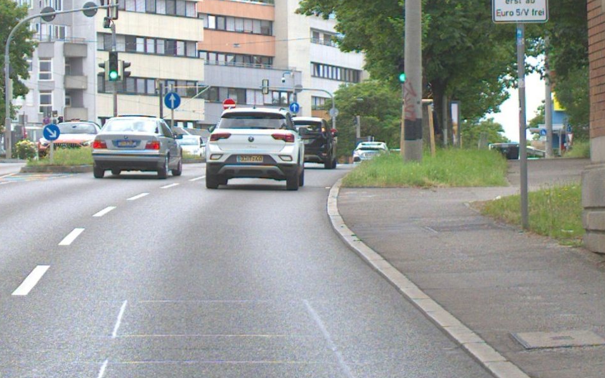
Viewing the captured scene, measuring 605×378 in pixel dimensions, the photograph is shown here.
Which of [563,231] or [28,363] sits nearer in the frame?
[28,363]

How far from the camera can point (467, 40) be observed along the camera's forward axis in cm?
5495

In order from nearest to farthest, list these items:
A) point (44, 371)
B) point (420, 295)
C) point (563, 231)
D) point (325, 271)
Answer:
point (44, 371)
point (420, 295)
point (325, 271)
point (563, 231)

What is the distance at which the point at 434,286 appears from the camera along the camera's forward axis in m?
17.6

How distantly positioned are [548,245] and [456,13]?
3319 cm

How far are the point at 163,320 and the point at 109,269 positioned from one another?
4.52m

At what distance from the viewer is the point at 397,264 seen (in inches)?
790

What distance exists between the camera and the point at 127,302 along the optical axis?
16.6m

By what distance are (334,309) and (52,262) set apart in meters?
5.02

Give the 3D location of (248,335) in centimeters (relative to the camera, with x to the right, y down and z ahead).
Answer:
(-35, 96, 1432)

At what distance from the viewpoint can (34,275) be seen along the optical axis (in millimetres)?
18833

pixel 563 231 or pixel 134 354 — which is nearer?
pixel 134 354

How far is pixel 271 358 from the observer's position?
13116 mm

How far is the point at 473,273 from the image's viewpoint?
18.8 meters

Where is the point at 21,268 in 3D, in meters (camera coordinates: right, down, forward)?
(-2.53, 0.72, 19.56)

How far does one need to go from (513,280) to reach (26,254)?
566 cm

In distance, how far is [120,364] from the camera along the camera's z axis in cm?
1271

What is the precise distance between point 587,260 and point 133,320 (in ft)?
19.0

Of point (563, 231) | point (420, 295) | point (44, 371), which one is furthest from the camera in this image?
point (563, 231)

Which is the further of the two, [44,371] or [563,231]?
[563,231]

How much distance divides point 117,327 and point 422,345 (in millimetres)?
2343

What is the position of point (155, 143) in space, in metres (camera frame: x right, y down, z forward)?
(-3.15, -0.97, 46.50)

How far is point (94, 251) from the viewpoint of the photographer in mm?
21704
